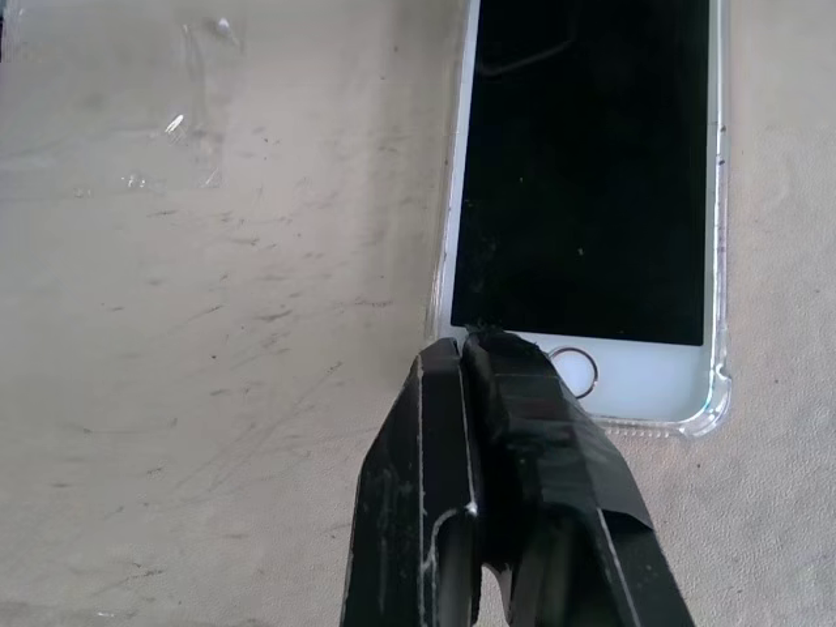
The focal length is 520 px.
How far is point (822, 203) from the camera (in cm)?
10.1
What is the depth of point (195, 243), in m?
0.12
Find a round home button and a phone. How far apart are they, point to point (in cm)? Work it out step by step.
Round home button: pixel (576, 366), depth ~ 10.0 cm
Phone: pixel (584, 229), depth ~ 10.4 cm
Difference across the image ~ 2.7 cm
Depth difference = 10.4 - 10.0 = 0.4 cm
Straight-line distance = sqrt(difference across the image**2 + depth difference**2) = sqrt(2.7**2 + 0.4**2) = 2.7 cm
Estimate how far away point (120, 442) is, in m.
0.12
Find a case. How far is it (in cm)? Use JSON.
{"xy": [709, 417], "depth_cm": 9.9}
